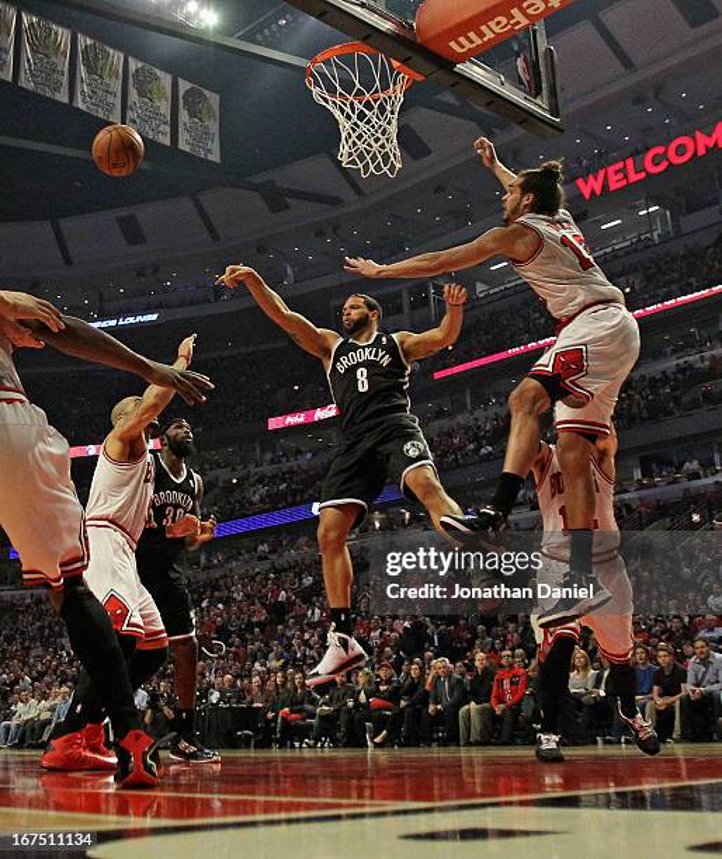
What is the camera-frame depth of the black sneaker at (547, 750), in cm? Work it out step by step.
Opposite edges: (534, 753), (563, 753)
True span across the line of sight ≈ 14.5 cm
Apparent span = 563 − 534 = 29 px
Focal length ≈ 910 px
Distance = focal length × true span / apparent span = 910 × 14.5 / 29 = 455.0 cm
